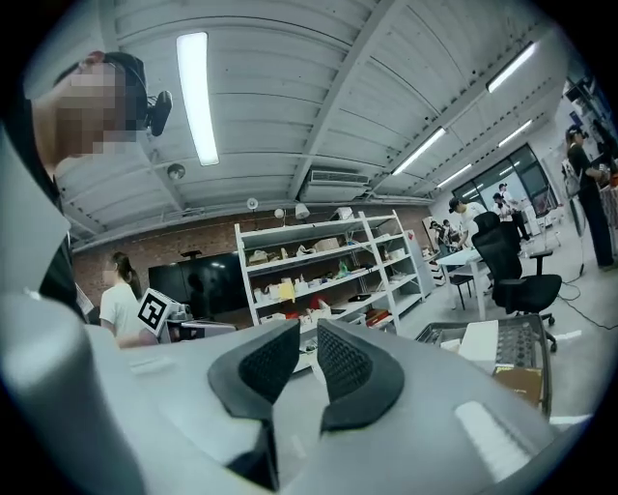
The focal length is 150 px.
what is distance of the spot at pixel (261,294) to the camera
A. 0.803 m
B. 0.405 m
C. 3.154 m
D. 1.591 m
D
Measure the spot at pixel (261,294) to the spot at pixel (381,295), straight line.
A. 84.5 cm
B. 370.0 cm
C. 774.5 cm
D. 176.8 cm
D
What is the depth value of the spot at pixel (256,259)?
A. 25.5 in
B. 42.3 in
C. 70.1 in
C
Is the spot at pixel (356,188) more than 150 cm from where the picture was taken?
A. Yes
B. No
A
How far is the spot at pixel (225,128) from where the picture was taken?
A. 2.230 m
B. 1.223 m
B
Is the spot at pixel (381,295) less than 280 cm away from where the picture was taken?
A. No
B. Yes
B
